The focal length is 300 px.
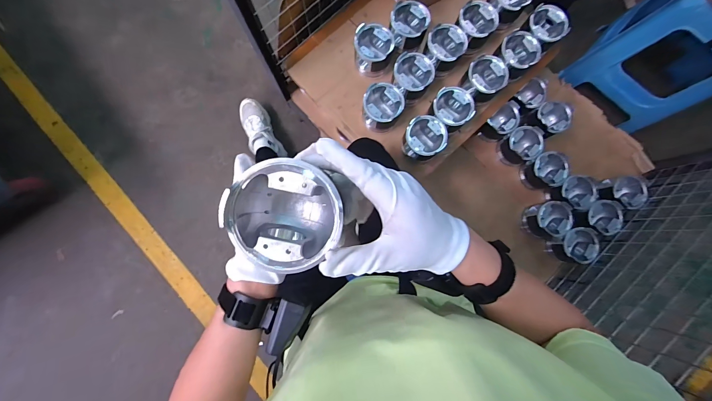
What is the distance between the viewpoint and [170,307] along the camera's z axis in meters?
1.074

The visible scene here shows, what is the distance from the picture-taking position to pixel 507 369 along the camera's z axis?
22.2 centimetres

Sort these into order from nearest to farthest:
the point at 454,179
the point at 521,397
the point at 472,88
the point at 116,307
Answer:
the point at 521,397 → the point at 472,88 → the point at 454,179 → the point at 116,307

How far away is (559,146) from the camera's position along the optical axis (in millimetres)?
1084

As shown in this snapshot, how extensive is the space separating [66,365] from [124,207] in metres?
0.576

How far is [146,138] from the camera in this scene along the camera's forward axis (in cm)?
112.9

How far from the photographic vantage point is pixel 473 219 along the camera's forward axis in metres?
0.930

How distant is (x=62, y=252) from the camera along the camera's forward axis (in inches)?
43.45

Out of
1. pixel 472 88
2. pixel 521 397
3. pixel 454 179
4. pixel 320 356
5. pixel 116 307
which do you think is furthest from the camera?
pixel 116 307

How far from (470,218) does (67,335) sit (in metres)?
1.459

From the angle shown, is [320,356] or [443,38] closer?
[320,356]

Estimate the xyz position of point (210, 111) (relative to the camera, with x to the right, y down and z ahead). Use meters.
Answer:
(-0.557, -0.341, 1.150)

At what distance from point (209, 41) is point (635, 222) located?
4.895 ft

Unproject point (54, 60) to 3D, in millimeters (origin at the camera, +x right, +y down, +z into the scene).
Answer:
(-1118, -520, 1118)

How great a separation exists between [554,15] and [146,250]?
57.50 inches

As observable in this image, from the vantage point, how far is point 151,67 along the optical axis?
3.770ft

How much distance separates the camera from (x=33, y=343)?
108.1 cm

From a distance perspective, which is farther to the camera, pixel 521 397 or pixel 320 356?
pixel 320 356

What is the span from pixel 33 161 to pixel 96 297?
56.1cm

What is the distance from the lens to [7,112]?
1.105 metres

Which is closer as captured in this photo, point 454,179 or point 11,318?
point 454,179

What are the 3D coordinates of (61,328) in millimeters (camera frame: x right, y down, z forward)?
(-1062, 460, 1084)

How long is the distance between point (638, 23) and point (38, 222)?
2.114m
